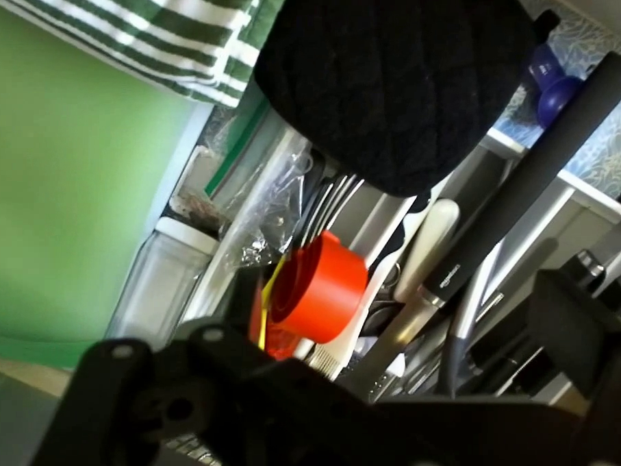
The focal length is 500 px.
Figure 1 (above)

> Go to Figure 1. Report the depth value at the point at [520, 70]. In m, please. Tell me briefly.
It's roughly 0.360 m from the lens.
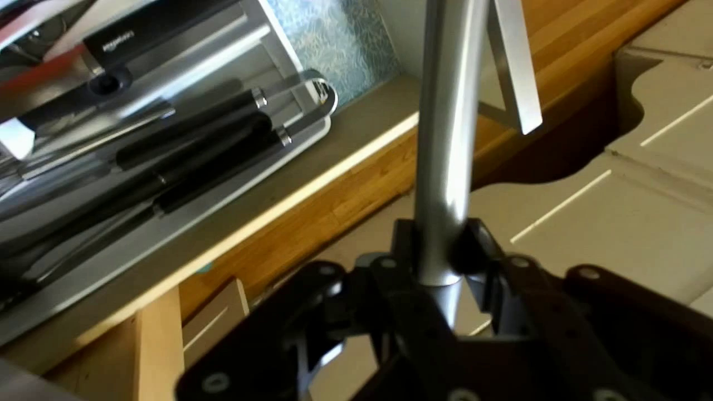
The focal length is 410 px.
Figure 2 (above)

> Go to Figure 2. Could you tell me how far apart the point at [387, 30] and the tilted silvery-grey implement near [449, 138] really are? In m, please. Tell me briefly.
They're about 0.341 m apart.
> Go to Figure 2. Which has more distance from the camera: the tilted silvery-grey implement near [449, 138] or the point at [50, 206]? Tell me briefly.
The point at [50, 206] is more distant.
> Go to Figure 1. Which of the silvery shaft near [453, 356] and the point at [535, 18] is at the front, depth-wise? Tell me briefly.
It's the point at [535, 18].
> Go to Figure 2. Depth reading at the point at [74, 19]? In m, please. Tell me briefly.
0.317 m from the camera.
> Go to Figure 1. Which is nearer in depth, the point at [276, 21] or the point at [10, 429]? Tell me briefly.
That would be the point at [10, 429].
